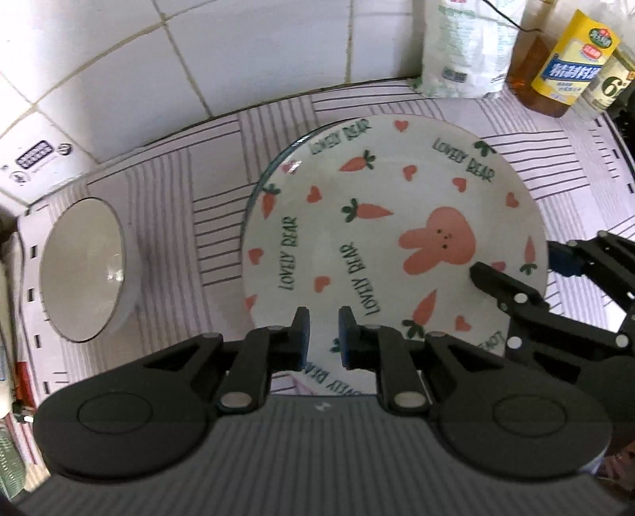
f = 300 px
### Could you figure out which of the spot at pixel [481, 373] and the spot at pixel [116, 324] is farther away?
The spot at pixel [116, 324]

### Under 10 cm from the camera, the spot at pixel [110, 199]? Yes or no?
No

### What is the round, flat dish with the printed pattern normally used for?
Serving food

### Range to the white bowl at [85, 270]? [cm]
21.4 cm

### Which is further off, the spot at pixel [362, 166] or the spot at pixel [259, 464]?
The spot at pixel [362, 166]

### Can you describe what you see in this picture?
A plate decorated with carrots, hearts, a rabbit and the words "lovely bear" sits on a striped, patterned surface beside a white bowl, with a bottle, a jar and a white bag near a tiled wall and black gripper parts in the foreground.

